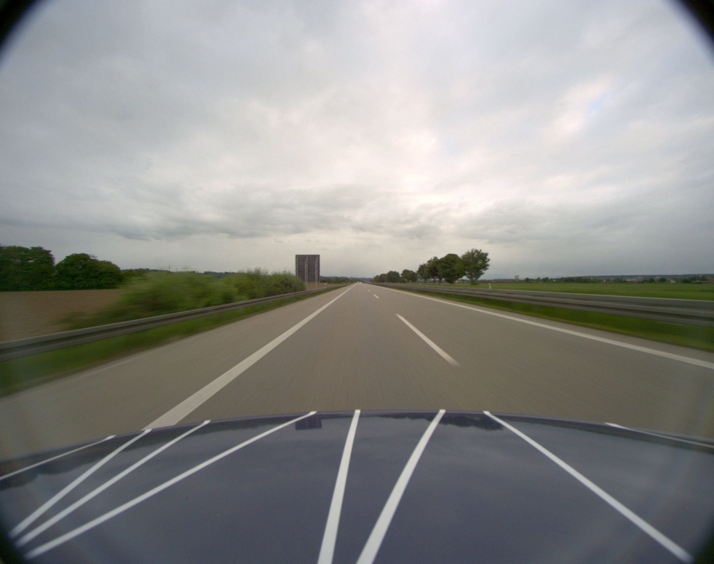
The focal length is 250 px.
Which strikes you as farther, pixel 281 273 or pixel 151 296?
pixel 281 273

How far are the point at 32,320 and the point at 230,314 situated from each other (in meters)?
28.9

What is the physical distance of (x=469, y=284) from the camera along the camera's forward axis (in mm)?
53934

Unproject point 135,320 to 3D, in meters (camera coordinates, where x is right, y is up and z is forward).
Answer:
(-9.24, -1.48, 10.42)

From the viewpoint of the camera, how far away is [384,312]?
13083mm

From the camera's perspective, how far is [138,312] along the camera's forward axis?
10684mm

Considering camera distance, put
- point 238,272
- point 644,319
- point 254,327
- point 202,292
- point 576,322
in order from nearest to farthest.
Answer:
point 644,319 < point 576,322 < point 254,327 < point 202,292 < point 238,272

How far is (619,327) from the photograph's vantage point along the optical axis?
22.7ft

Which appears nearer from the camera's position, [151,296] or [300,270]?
[151,296]

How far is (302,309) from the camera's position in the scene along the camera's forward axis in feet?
50.9

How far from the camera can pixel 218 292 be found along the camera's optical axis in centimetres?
1548

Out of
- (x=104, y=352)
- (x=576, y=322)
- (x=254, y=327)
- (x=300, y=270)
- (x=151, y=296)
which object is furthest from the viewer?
(x=300, y=270)

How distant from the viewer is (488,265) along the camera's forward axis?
62.9 m

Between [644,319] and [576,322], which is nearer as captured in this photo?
[644,319]

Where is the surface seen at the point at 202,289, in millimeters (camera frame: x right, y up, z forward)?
(-9042, -285, 14588)

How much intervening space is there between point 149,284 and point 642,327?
20.3 m

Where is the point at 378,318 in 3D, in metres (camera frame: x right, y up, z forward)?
(0.87, -1.47, 11.04)

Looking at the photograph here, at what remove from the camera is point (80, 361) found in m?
5.25

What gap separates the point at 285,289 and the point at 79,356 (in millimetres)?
23001

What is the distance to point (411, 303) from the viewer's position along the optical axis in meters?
17.1

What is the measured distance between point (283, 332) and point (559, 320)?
9594 mm

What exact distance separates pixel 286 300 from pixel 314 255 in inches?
1063

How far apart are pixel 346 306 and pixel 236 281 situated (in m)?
10.8
